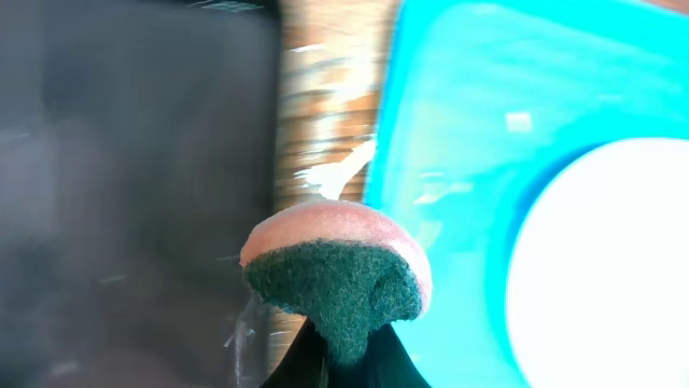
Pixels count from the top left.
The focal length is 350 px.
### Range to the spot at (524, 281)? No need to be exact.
0.23 m

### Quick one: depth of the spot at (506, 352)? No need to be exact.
0.23 m

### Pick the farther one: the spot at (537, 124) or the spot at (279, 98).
the spot at (537, 124)

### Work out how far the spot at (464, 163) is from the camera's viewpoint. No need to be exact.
0.22 m

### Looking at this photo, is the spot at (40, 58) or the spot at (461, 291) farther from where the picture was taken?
the spot at (461, 291)

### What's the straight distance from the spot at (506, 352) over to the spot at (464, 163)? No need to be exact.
0.13 m

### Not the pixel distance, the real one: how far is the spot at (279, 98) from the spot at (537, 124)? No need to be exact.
0.16 m

